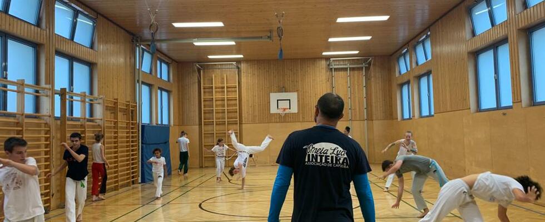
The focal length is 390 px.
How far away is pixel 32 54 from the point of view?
923 centimetres

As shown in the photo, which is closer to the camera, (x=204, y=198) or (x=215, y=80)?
(x=204, y=198)

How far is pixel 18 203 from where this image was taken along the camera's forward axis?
14.3ft

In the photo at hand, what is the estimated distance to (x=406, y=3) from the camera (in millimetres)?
11961

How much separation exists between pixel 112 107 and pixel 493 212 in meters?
10.9

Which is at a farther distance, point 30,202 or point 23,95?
point 23,95

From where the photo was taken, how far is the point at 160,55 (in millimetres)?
17781

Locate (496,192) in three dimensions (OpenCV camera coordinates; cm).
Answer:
(262, 95, 457)

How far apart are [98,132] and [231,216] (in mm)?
5202

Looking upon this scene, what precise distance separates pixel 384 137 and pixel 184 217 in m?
14.2

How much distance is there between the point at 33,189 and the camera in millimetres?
4473

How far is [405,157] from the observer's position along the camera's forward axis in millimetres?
6812

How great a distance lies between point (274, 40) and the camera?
53.0 feet

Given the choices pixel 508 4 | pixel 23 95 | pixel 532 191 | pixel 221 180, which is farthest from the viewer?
pixel 221 180

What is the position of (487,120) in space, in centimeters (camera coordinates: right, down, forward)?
(599, 27, 1087)

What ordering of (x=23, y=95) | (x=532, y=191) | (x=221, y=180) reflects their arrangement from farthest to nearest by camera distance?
1. (x=221, y=180)
2. (x=23, y=95)
3. (x=532, y=191)

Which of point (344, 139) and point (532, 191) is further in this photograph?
point (532, 191)

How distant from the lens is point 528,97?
9.27m

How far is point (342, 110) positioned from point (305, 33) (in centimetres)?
1328

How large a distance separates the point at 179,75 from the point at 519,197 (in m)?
18.0

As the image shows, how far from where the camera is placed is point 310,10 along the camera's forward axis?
12.3 metres

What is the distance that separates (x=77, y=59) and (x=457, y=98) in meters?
11.7

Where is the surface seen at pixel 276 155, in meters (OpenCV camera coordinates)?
(0.21, 2.30, 20.09)
